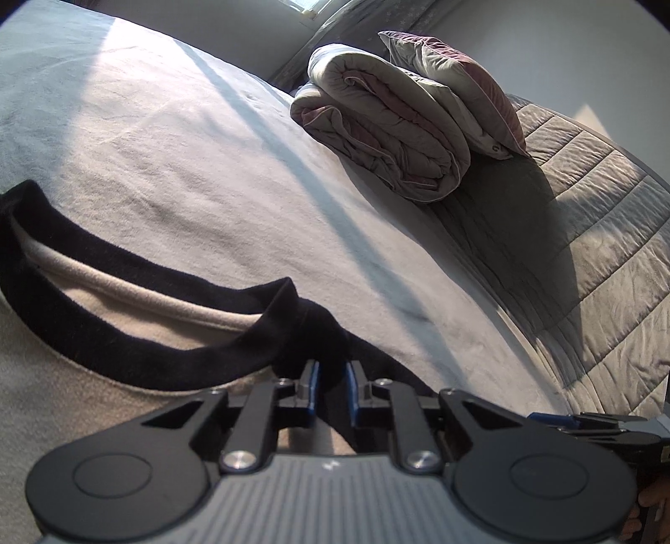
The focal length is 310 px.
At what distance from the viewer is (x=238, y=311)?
14.9cm

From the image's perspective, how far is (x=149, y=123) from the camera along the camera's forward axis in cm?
22.6

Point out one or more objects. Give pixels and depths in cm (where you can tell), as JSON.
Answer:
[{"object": "rolled quilt", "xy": [390, 126], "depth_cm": 68.5}, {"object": "padded headboard", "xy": [599, 234]}, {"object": "pillow", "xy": [457, 80], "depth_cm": 61.8}, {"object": "black collar", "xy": [138, 310], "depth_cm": 11.3}, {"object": "bed", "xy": [201, 168], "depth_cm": 23.2}, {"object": "shirt", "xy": [126, 402], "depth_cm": 8.5}]

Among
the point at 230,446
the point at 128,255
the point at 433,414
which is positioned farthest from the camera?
the point at 128,255

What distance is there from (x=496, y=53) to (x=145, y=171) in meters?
1.791

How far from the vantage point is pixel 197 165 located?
9.04 inches

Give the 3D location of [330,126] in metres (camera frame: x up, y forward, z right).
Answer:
(0.392, 0.655, 0.000)

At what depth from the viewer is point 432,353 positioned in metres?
0.271

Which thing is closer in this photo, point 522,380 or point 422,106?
point 522,380

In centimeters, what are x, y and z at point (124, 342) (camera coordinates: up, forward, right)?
(-1.7, 9.4, -7.4)

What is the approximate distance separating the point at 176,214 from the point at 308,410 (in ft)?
0.482

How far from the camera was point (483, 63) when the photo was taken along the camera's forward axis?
1.141m

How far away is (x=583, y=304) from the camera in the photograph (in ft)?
1.733

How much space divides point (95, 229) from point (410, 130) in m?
0.760

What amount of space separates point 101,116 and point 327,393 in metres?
0.283

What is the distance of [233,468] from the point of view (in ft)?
0.192

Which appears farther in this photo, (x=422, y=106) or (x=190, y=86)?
(x=422, y=106)

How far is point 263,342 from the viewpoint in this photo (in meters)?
0.139
